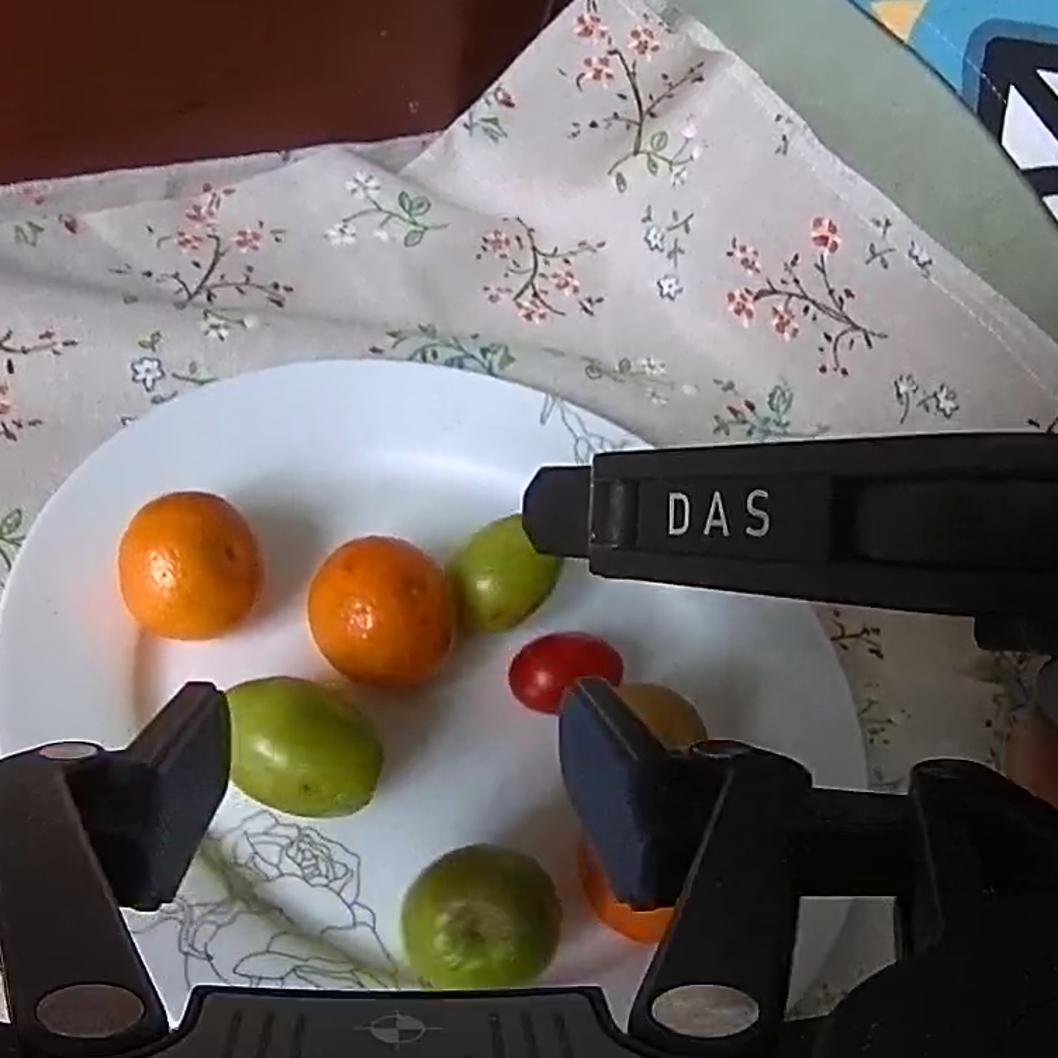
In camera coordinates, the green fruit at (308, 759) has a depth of 19 centimeters.
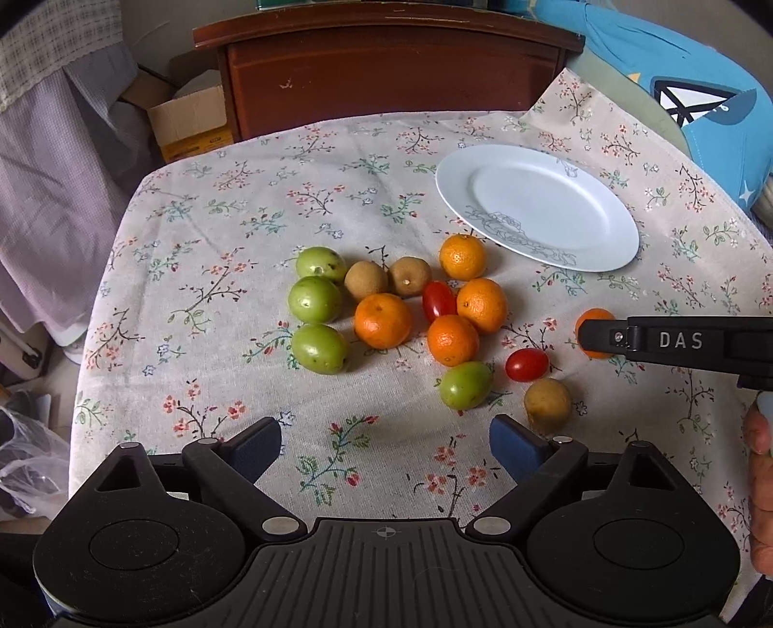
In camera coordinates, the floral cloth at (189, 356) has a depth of 20 centimeters.
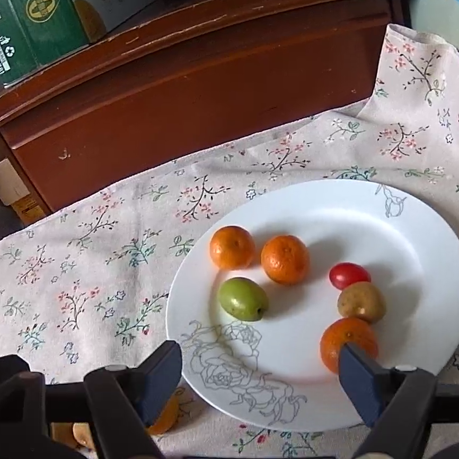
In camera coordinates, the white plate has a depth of 23 centimeters.
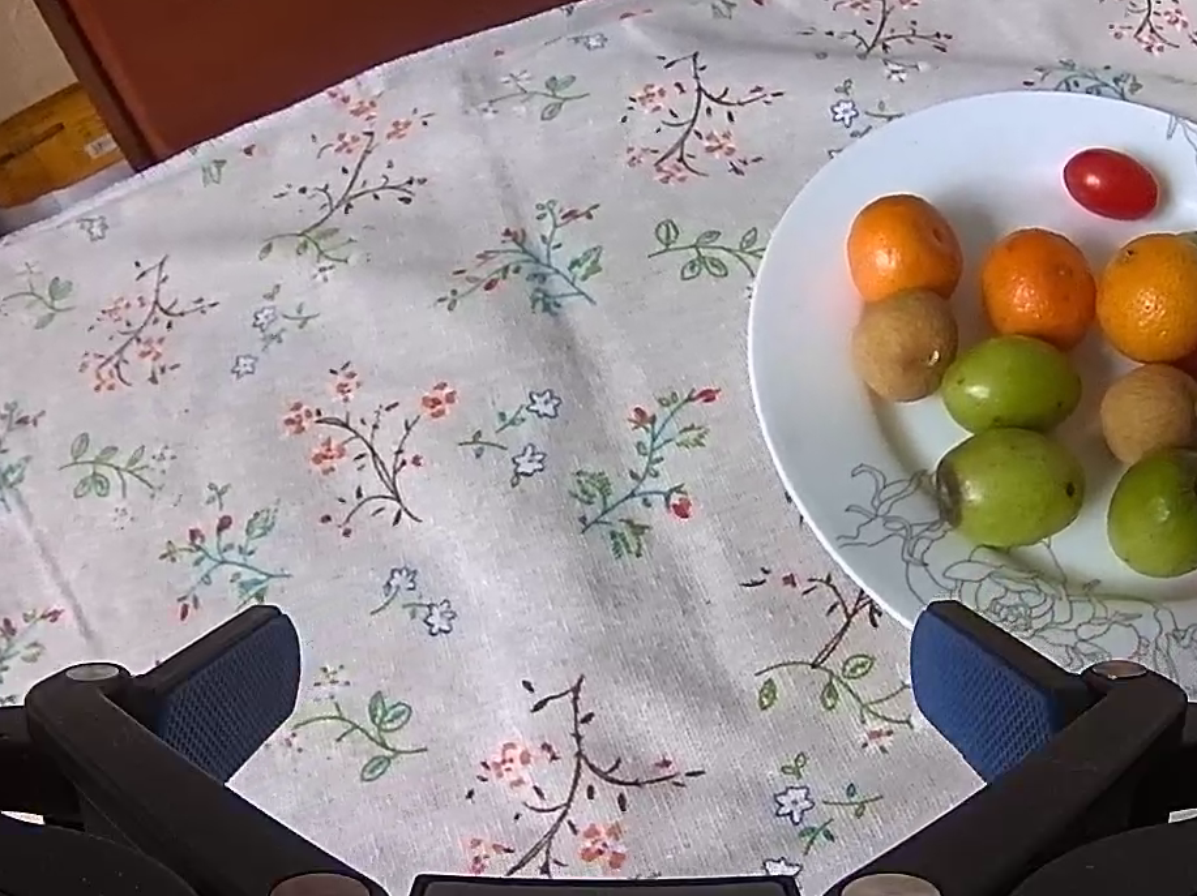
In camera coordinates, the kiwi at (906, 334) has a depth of 23 centimeters.
